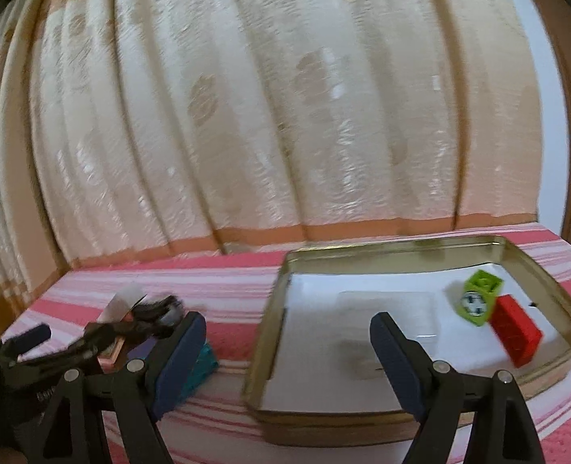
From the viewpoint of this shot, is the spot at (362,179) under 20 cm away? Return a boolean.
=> false
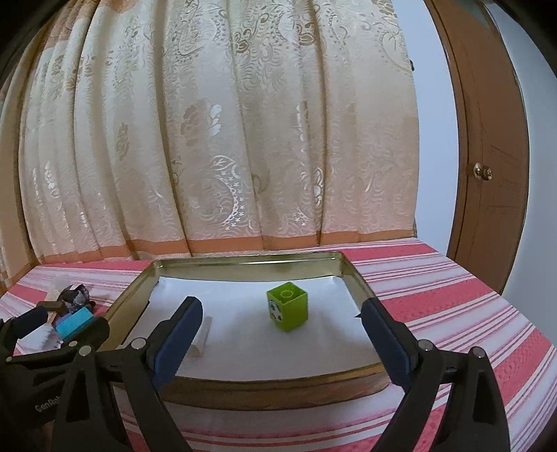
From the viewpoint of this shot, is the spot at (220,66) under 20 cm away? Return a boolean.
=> false
